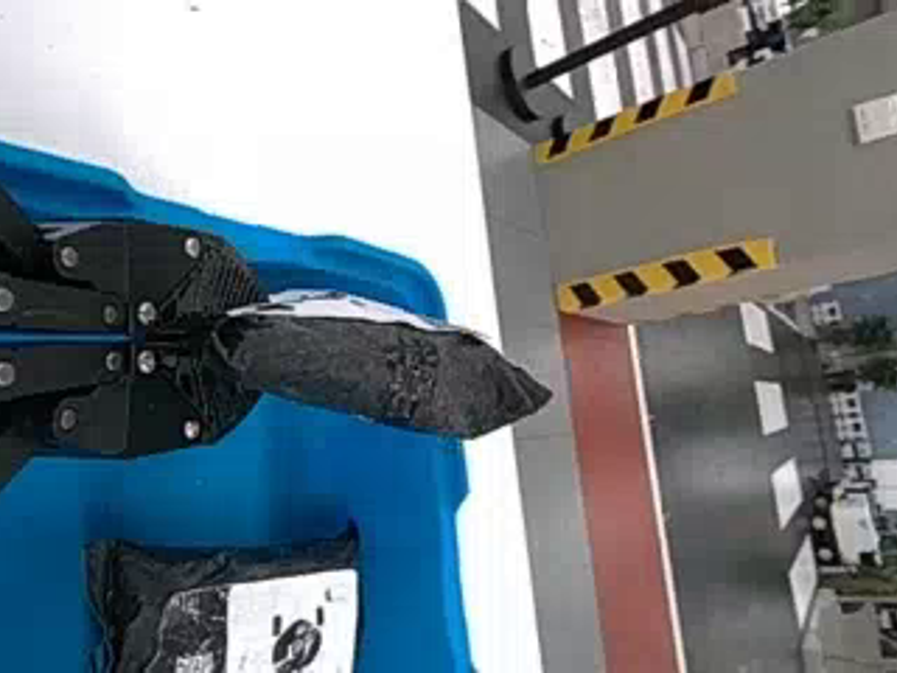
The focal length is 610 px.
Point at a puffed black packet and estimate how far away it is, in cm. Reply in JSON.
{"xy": [203, 609], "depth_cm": 21.5}
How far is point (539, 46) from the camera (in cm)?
287.0
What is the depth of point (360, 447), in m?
0.31
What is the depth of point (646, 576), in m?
2.86
